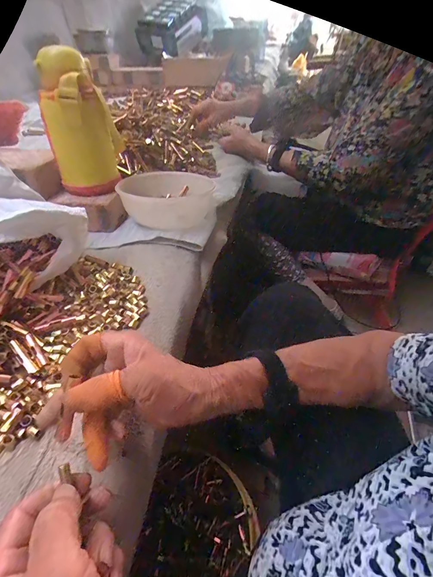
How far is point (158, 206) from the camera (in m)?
0.465
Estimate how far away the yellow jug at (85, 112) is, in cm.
44.3
